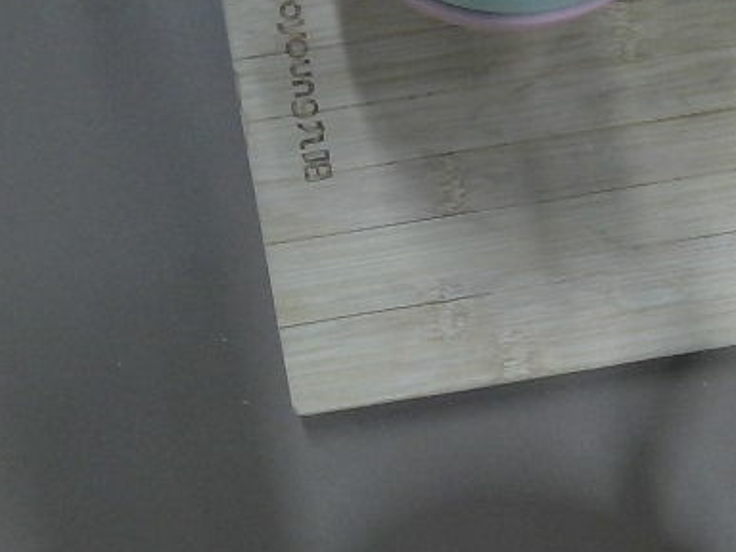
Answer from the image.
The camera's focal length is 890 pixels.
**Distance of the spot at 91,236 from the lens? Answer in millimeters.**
351 mm.

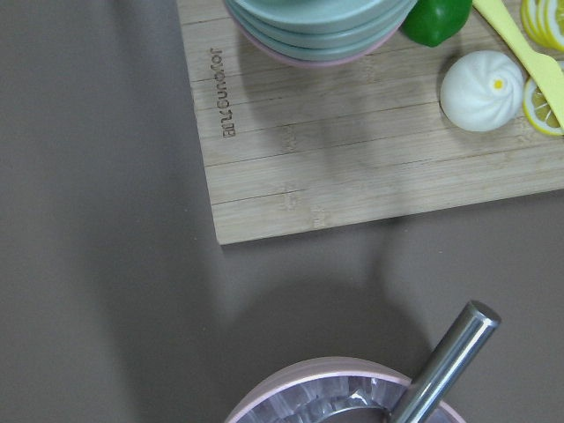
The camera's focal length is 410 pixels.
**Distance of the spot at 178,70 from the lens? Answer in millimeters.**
338 mm.

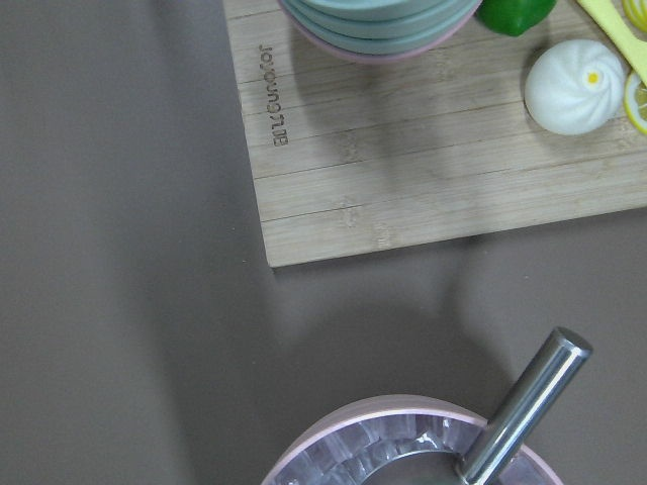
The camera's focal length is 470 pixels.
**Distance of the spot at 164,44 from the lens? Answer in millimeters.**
346 mm.

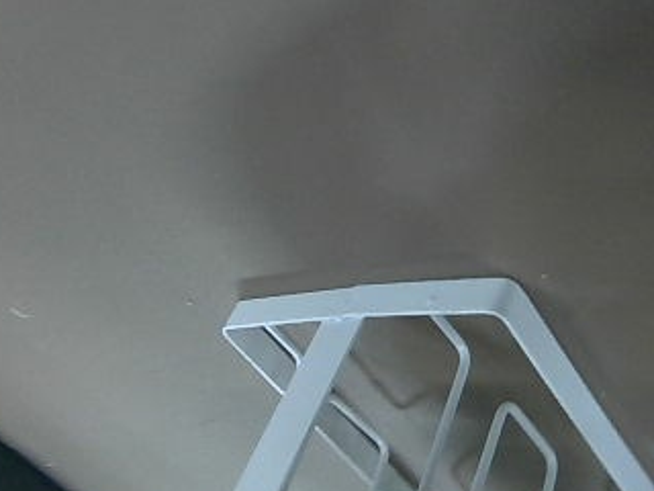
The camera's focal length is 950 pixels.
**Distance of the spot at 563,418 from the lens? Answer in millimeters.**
345 mm.

